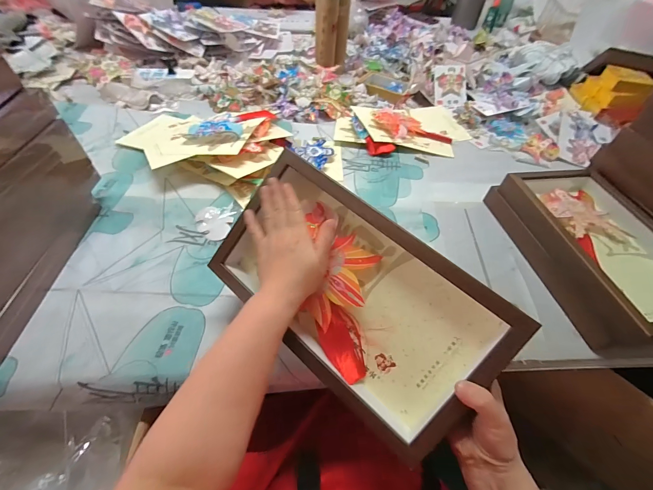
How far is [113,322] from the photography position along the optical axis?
467 mm

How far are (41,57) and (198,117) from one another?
0.684 meters

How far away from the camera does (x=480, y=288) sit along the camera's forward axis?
296 mm

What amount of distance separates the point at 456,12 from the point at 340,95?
118.8 centimetres

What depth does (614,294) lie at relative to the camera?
431 millimetres

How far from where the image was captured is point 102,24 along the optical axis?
1.013 metres

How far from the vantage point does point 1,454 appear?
18.98 inches

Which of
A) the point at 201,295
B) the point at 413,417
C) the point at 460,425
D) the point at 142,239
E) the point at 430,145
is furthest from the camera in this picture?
the point at 430,145

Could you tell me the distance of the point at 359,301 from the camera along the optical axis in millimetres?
360

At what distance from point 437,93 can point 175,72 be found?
0.880 m

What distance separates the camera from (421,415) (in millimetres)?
344

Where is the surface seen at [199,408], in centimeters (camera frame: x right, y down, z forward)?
(-11.5, 14.9, 27.2)

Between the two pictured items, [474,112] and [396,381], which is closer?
[396,381]

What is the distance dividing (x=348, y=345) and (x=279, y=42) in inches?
51.16

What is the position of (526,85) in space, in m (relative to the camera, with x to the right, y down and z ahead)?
(0.688, -0.548, 1.030)

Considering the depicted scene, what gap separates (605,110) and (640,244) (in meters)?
0.613

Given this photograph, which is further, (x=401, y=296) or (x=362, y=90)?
(x=362, y=90)

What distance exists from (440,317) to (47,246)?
61.7cm

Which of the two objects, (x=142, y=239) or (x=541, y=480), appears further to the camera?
(x=541, y=480)

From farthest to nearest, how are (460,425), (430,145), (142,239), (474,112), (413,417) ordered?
(474,112), (430,145), (142,239), (413,417), (460,425)

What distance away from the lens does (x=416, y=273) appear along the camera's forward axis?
0.360 metres

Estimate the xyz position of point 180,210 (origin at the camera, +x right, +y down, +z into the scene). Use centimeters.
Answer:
(-30.3, -7.1, 62.3)

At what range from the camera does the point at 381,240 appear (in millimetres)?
379
